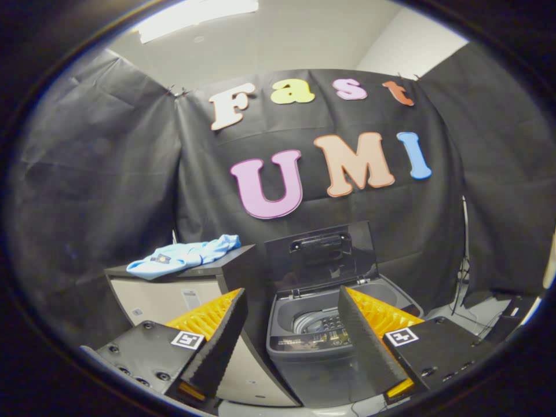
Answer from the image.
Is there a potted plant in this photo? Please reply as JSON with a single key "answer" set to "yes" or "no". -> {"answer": "no"}
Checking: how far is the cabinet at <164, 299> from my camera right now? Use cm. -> The distance between the lens and the cabinet at <164, 299> is 32.0 cm.
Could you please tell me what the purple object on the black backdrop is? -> A letter U
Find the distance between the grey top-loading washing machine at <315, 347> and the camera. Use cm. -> The camera is separated from the grey top-loading washing machine at <315, 347> by 28.9 cm.
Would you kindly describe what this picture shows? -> A fisheye view shows two yellow-and-black gripper fingers in front of an open-lidded dark machine and a cabinet with a light blue cloth on top, with colourful letters spelling "Fast UMI" on a black backdrop behind them.
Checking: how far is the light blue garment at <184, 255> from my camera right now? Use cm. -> The light blue garment at <184, 255> lies at roughly 35.5 cm from the camera.
